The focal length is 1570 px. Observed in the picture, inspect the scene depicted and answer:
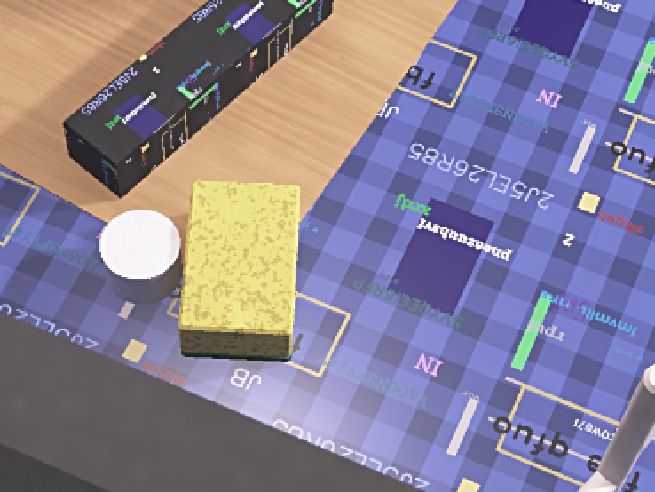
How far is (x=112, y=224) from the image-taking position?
917 millimetres

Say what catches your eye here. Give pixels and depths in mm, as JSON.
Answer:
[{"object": "sponge", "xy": [240, 272], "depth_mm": 897}, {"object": "box", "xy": [199, 68], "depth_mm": 965}, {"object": "cap", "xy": [141, 256], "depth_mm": 907}]

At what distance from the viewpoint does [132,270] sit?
90.2 centimetres

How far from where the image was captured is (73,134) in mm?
943

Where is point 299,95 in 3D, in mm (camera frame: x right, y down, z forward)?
(-18, -96, 1006)

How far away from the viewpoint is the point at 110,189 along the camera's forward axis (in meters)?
0.962

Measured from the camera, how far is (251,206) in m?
0.919

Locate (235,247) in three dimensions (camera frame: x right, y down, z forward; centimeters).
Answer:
(-5.3, 0.1, 90.5)

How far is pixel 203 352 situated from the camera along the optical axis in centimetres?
90.4

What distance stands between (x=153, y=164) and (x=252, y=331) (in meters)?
0.147

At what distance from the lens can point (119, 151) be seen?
0.933 metres

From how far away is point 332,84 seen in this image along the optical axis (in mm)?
1011
